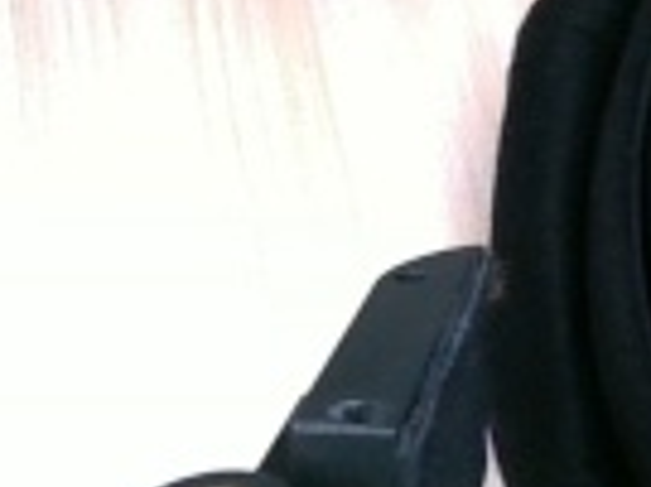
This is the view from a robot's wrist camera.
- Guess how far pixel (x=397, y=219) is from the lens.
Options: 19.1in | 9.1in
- 9.1in
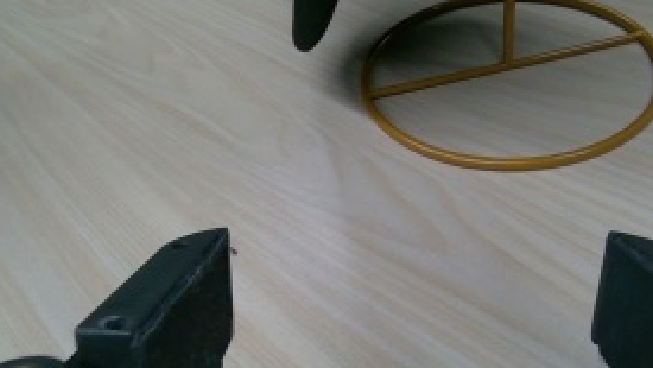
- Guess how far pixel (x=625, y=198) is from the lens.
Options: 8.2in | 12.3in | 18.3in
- 8.2in
